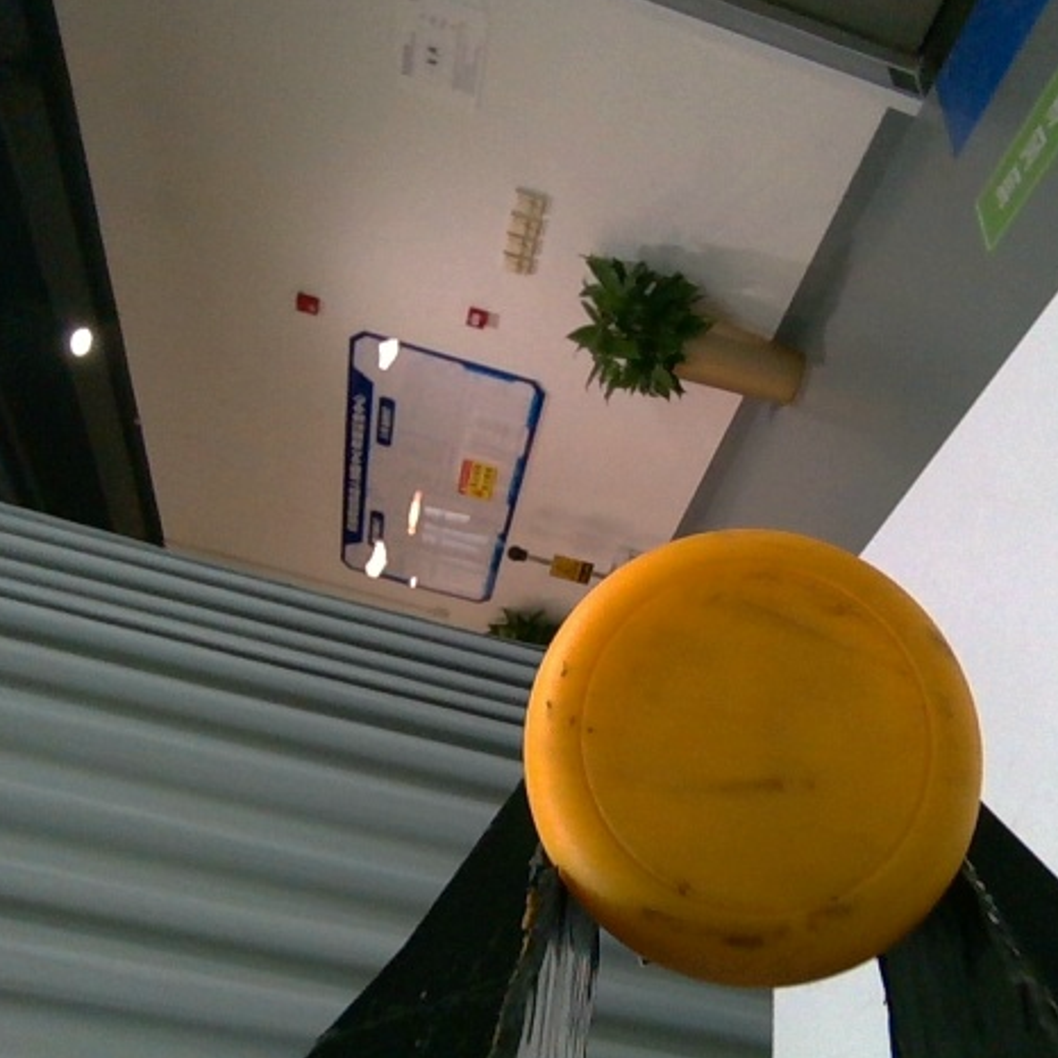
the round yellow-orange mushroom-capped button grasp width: 0.04 m.
